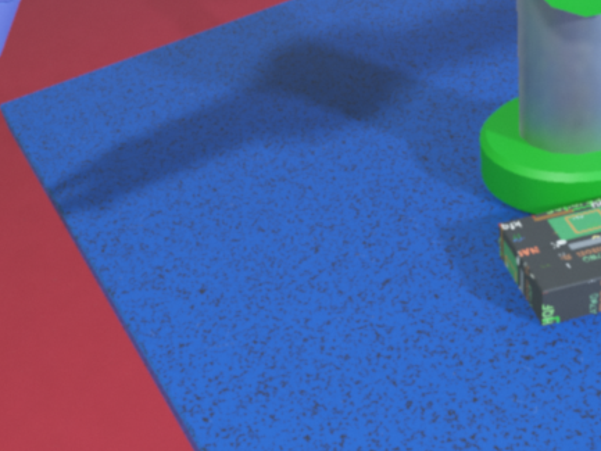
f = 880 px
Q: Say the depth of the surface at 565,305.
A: approximately 48.4 centimetres
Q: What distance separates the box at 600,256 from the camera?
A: approximately 49.2 centimetres
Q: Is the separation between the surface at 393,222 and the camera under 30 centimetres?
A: nope
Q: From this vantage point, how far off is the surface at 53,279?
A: approximately 197.0 centimetres
